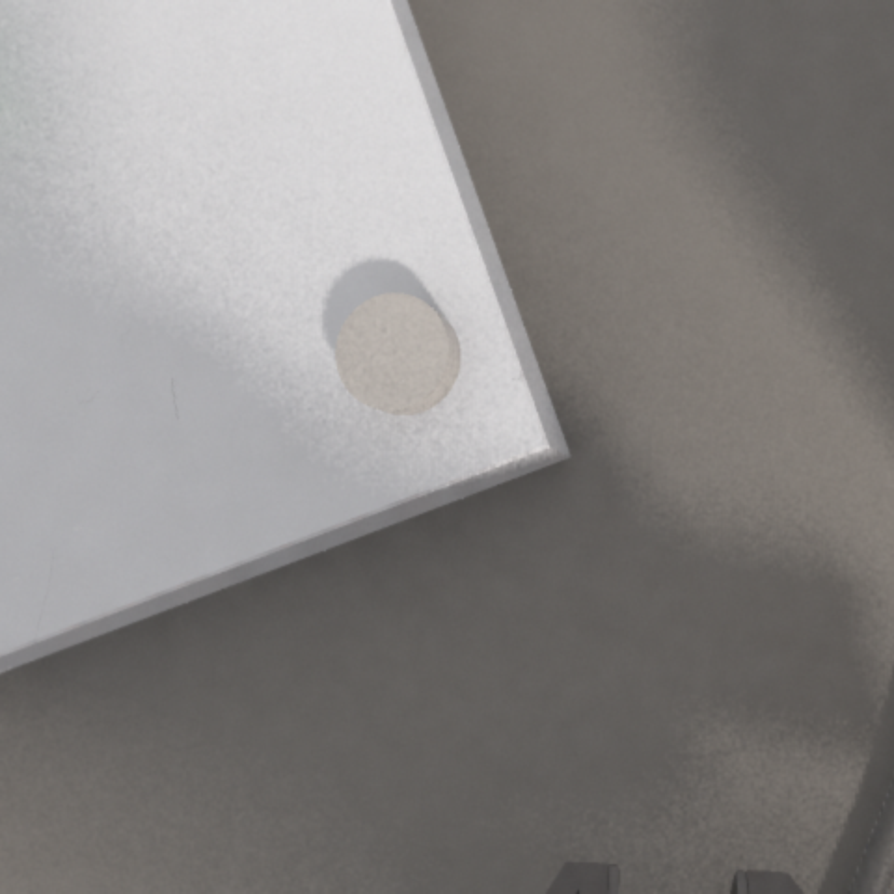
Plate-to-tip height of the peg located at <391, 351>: 0.6 centimeters
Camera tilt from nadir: 17 degrees
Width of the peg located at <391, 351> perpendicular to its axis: 1.6 centimeters
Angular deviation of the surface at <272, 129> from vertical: 90 degrees
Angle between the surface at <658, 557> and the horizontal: 0 degrees
